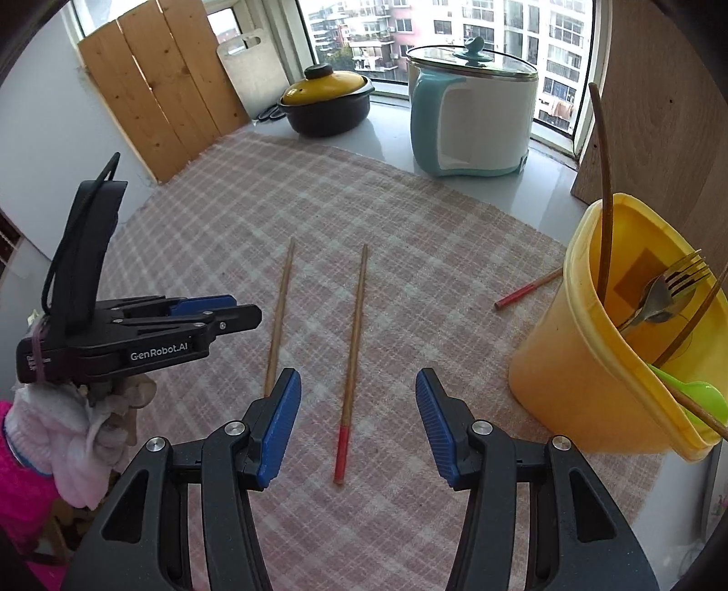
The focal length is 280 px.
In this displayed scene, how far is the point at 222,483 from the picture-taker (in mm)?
53

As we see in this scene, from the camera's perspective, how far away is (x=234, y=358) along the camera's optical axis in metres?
0.25

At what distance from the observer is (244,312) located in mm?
192

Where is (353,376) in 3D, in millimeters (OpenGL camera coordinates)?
(-5, -60, -220)

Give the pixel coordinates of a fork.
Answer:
(669,292)

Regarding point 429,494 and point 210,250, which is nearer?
point 429,494

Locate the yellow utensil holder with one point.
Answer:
(592, 364)

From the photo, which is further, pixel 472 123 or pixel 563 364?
pixel 472 123

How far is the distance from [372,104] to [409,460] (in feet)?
1.97

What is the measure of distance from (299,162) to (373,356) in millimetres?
322

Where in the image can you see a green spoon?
(696,396)

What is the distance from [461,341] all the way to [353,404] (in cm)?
10.2

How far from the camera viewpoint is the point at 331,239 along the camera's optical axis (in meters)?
0.29

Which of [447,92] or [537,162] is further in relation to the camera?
[537,162]

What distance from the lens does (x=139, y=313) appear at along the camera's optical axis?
163 mm

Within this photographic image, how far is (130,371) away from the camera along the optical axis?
10.0 cm

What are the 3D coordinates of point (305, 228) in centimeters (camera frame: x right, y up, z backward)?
(-6.2, 8.5, -31.1)

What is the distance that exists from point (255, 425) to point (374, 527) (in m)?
0.16

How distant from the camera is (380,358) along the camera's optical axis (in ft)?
0.74

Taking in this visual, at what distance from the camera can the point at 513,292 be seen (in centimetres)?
23.2

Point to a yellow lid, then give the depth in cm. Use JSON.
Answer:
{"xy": [323, 88], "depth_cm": 34.7}
